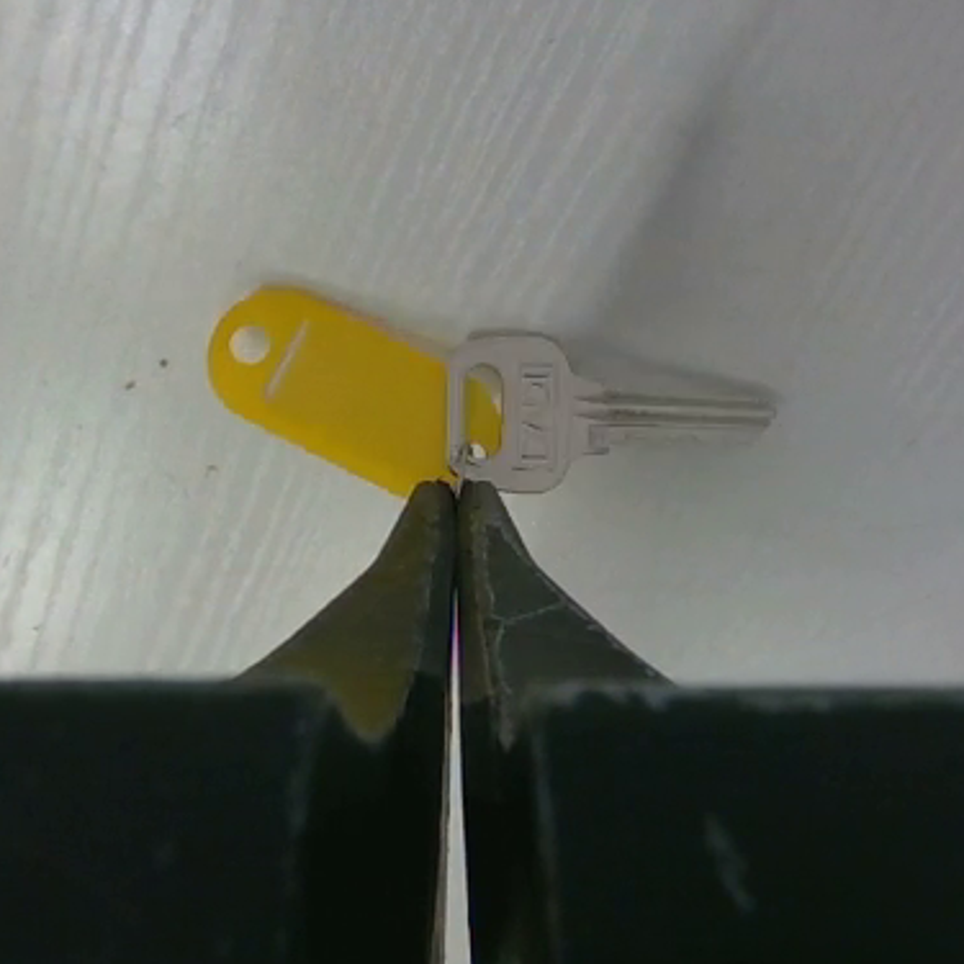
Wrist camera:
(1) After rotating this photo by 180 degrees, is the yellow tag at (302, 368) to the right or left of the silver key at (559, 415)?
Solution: right
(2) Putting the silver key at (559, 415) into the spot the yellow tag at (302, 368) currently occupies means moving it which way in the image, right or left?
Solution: left
